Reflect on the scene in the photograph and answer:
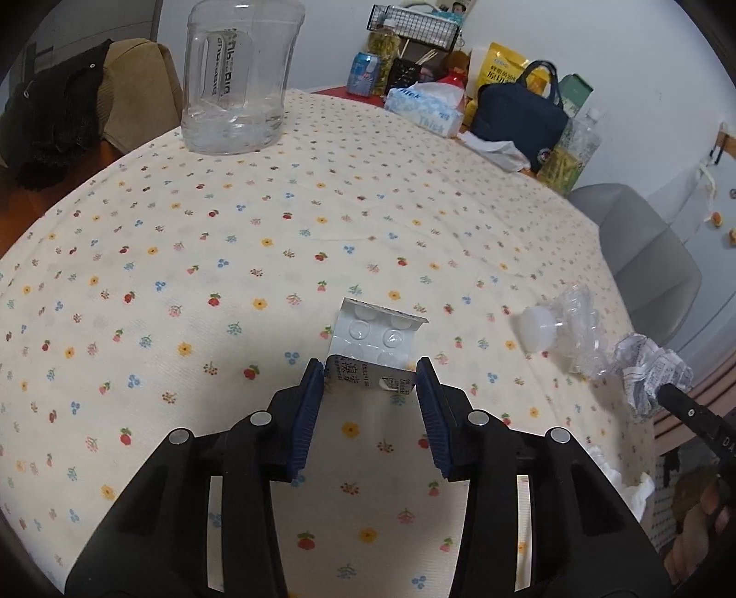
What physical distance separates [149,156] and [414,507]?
1.213 ft

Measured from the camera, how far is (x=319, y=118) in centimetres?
36.0

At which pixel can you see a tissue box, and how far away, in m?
[423, 108], 0.425 m

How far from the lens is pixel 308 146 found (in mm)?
282

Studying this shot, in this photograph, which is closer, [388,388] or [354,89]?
[388,388]

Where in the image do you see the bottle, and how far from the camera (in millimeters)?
(575, 331), 155 millimeters

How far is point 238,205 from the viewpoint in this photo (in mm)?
191

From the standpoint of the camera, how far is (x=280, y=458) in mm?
64

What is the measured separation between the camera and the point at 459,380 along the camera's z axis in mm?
149

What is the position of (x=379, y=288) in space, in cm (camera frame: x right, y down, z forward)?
(0.7, -0.4, 17.6)

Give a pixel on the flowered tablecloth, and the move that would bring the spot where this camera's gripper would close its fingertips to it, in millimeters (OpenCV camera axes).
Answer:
(230,258), offset (-84, -57, 29)

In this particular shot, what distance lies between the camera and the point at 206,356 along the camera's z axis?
0.12 m

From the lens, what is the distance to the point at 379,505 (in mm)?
97

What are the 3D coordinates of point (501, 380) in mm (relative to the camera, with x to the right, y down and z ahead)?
(82, 53, 155)

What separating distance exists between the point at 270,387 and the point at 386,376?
53 mm

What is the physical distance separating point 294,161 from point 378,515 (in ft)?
0.94

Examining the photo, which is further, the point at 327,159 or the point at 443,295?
the point at 327,159

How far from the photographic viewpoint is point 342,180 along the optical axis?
0.25 metres

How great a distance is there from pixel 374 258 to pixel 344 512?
154 millimetres

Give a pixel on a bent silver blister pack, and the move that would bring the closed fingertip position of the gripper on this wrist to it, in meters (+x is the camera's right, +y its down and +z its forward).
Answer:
(380, 334), offset (0.006, -0.017, -0.002)

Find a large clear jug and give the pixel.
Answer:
(239, 78)

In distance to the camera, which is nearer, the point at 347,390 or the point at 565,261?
the point at 347,390
